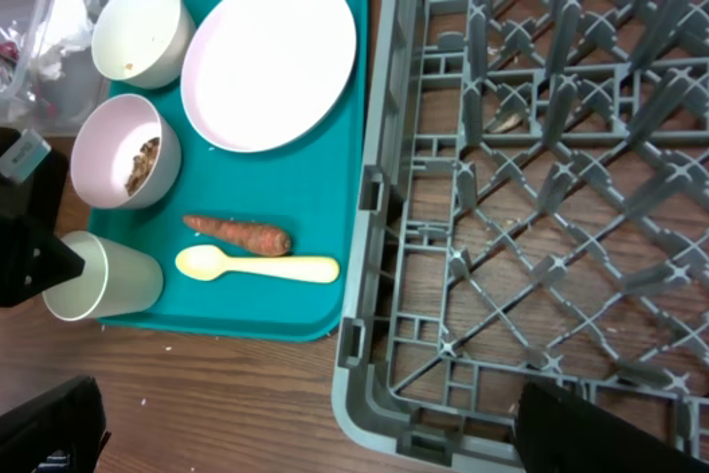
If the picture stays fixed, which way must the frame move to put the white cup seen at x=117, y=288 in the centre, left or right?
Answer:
Left
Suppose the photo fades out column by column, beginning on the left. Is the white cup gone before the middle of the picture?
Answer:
Yes
